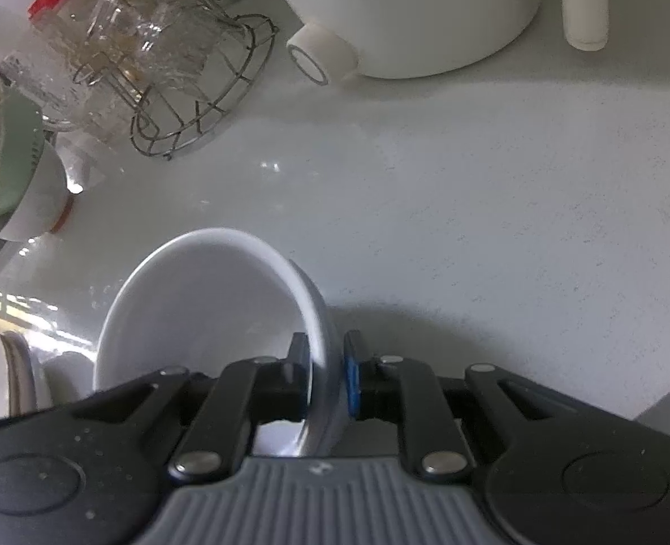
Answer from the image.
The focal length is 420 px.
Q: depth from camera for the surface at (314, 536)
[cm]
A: 4.4 centimeters
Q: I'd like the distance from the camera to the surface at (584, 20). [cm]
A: 14.9 centimeters
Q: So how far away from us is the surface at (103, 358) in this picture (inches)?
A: 6.2 inches
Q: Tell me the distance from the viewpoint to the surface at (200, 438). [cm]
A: 6.2 centimeters
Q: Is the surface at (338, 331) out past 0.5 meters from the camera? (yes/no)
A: no
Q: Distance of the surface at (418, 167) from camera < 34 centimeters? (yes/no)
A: yes
